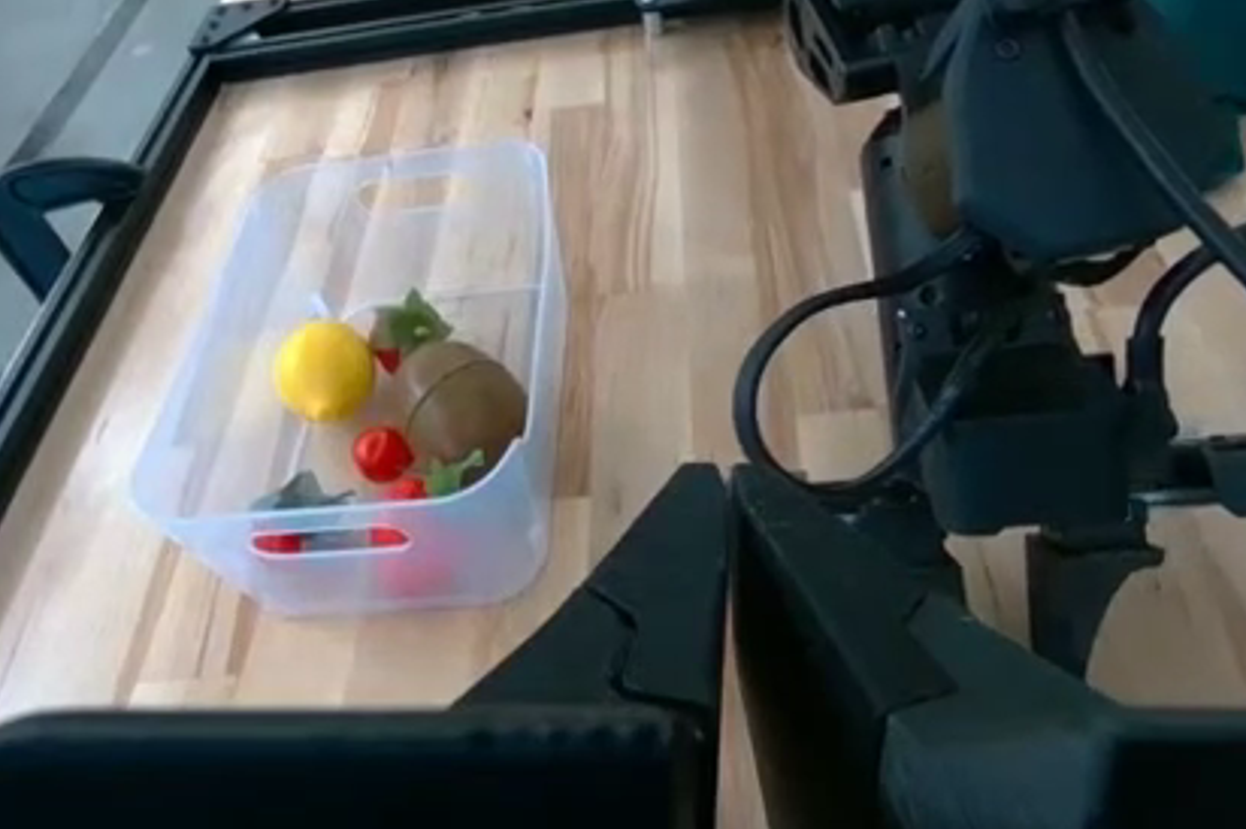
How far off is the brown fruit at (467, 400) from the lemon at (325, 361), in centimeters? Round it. about 7 cm
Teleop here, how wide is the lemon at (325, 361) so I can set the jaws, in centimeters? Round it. about 4 cm
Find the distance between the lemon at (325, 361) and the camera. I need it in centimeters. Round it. about 42 cm
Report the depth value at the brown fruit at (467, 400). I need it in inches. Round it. about 16 in
